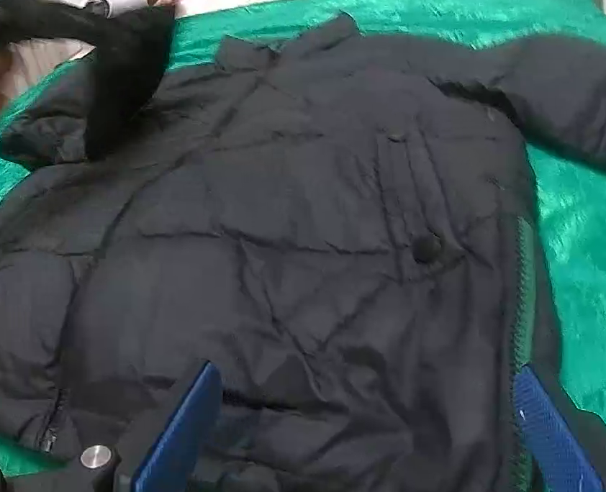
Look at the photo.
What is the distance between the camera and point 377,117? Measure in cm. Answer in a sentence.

Looking through the camera, point 377,117 is about 33.2 cm away.

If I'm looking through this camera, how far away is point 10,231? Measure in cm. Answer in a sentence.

Point 10,231 is at a depth of 35.9 cm.

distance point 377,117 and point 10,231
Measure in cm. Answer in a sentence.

The direct distance between point 377,117 and point 10,231 works out to 35.3 cm.

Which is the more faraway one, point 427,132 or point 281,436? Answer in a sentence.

Looking at point 427,132 and point 281,436, the one further back is point 427,132.

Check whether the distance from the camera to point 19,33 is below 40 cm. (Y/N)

Y

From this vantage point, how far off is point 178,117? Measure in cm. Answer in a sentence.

The picture puts point 178,117 at a depth of 47.9 cm.

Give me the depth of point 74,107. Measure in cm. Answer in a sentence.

From the viewpoint of this photo, point 74,107 is 49.1 cm away.

